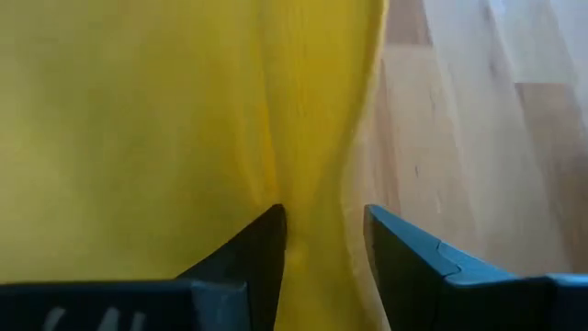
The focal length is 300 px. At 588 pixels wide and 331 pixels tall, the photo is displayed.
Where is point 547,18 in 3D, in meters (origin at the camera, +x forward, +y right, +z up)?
(0.169, 0.143, 0.085)

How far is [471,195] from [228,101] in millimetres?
109

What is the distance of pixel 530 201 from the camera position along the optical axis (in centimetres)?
13.3

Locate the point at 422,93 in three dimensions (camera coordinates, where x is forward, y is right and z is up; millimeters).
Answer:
(136, 57, 34)

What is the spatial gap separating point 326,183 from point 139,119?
72 millimetres

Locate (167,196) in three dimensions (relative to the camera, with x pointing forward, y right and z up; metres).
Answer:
(0.102, -0.044, -0.010)

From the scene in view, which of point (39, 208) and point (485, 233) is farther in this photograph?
point (485, 233)

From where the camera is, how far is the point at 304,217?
0.109 meters

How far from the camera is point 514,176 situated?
0.135 meters

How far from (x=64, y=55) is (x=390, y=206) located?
0.133 metres

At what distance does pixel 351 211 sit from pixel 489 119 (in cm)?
8.6

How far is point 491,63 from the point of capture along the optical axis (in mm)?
150

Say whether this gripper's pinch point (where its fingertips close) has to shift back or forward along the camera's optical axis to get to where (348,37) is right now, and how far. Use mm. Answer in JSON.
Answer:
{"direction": "forward", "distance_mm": 24}

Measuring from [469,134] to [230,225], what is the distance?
0.113 meters

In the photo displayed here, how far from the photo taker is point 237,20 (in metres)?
0.124

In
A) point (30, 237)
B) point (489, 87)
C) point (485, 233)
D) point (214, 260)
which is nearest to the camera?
point (214, 260)

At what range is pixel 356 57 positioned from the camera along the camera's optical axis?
13.2 centimetres

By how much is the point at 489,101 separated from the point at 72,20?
0.595ft

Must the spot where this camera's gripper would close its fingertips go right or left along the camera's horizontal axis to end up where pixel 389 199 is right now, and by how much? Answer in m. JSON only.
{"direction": "right", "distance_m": 0.026}

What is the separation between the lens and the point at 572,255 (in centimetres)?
13.1

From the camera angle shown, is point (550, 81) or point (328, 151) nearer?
point (328, 151)

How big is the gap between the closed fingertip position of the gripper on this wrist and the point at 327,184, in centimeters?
1.3

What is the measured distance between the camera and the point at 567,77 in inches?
6.29

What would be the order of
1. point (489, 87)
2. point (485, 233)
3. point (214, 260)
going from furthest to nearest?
point (489, 87) → point (485, 233) → point (214, 260)

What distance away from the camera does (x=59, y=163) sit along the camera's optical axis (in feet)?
0.318

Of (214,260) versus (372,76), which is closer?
(214,260)

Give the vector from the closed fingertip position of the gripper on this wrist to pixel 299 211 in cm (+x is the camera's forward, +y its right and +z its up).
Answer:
(0.0, -0.9, 0.2)
